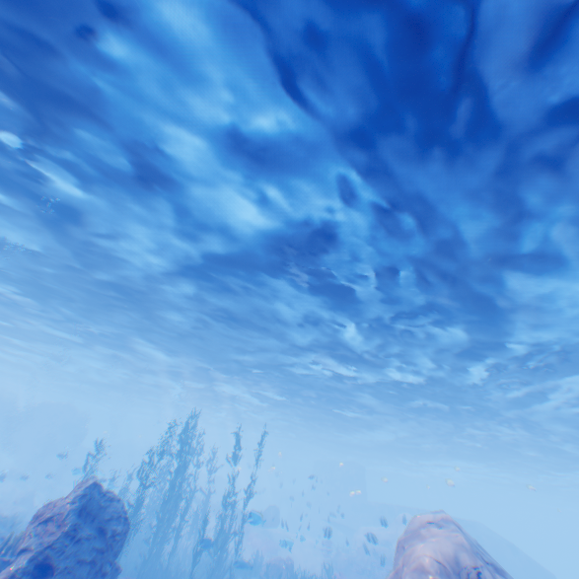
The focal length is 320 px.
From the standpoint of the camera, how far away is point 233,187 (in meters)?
9.73

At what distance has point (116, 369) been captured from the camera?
3303cm

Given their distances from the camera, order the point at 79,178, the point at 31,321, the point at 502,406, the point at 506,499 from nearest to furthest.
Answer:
the point at 79,178 → the point at 502,406 → the point at 31,321 → the point at 506,499

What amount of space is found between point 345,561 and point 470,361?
824 inches

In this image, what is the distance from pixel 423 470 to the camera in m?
54.8

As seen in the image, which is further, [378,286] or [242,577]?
[242,577]

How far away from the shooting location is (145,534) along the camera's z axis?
64.7ft

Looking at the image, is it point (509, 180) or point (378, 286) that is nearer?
point (509, 180)

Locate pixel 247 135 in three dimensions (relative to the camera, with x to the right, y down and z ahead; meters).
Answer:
(-1.10, -4.02, 8.16)

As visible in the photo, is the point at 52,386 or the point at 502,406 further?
the point at 52,386

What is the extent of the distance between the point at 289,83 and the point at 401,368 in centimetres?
1679

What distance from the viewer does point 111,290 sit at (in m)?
17.5

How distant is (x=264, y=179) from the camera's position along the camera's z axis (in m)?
9.21

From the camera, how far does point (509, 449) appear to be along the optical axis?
3093 cm

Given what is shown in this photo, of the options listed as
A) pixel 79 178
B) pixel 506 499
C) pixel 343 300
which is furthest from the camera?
pixel 506 499

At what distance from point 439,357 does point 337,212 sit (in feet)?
37.5

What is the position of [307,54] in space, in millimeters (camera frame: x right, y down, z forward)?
(368, -4827, 6371)

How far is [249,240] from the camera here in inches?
460

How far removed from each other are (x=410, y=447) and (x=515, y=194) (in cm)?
3919

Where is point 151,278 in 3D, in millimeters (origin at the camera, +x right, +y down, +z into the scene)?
(-6731, -551, 15551)

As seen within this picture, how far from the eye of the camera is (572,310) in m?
11.5

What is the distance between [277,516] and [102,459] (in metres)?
26.7

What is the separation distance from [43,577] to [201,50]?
11.5 metres
